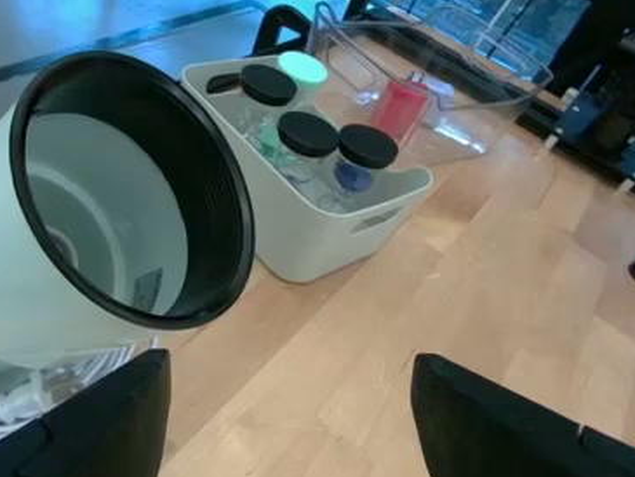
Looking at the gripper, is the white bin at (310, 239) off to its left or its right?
right
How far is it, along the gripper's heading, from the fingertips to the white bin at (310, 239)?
29 cm
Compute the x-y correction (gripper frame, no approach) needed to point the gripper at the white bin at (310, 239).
right by 4 cm / down by 6 cm
